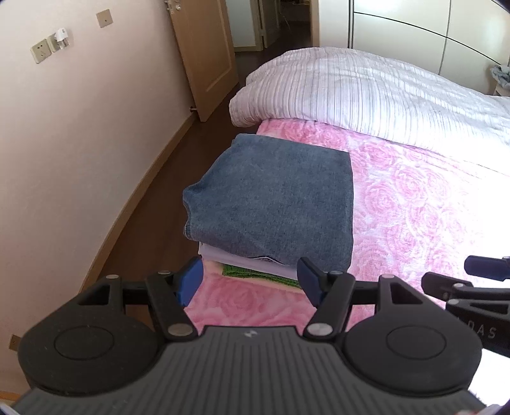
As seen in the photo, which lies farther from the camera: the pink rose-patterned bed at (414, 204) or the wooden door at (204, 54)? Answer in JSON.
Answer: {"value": "wooden door"}
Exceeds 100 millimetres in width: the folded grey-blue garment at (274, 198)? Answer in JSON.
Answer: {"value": true}
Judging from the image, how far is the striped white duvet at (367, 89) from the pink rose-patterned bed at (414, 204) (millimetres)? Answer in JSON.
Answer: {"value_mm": 405}
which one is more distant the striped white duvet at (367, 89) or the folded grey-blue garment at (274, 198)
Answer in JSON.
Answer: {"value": "striped white duvet"}
